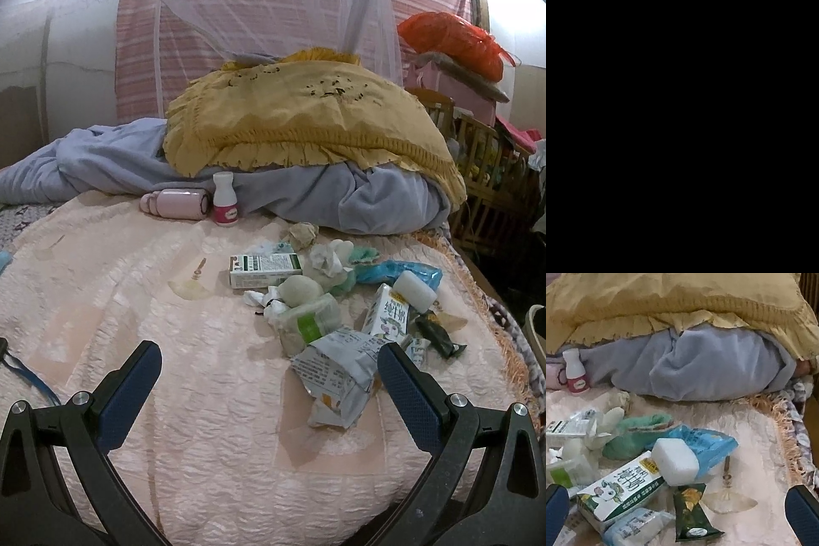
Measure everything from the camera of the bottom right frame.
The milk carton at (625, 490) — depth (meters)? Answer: It's 0.276 m away.
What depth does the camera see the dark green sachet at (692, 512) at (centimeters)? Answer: Approximately 26.4 cm.
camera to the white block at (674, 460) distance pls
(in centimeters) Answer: About 29.3 cm.
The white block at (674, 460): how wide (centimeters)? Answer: It measures about 4.7 cm.
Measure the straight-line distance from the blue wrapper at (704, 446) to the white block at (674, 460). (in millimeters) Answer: approx 59 mm
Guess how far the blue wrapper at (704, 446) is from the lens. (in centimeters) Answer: Approximately 33.4 cm.
